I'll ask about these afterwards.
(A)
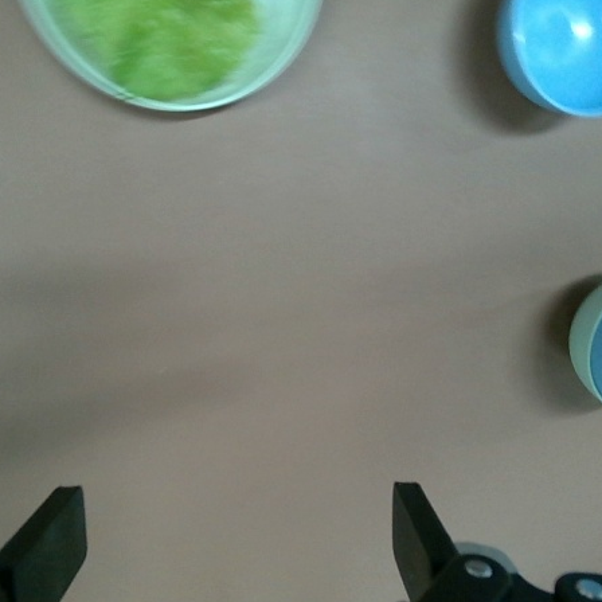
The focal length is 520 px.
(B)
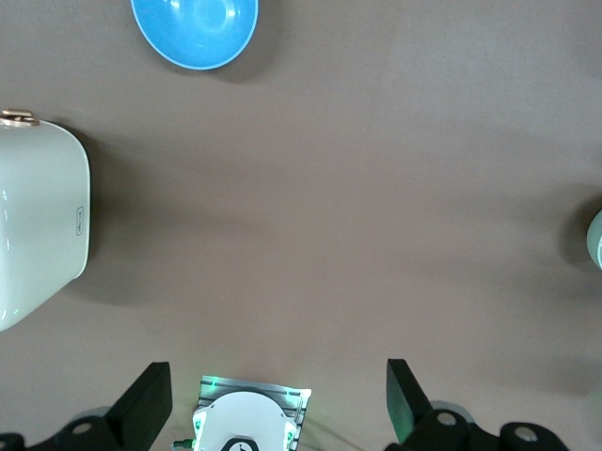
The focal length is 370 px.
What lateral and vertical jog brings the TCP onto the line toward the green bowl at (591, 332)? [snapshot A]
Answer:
right 27.4 centimeters, up 1.0 centimeters
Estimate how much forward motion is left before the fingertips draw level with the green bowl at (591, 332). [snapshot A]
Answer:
26.8 centimeters
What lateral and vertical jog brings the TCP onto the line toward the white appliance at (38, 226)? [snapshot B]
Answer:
left 28.2 centimeters, up 4.5 centimeters
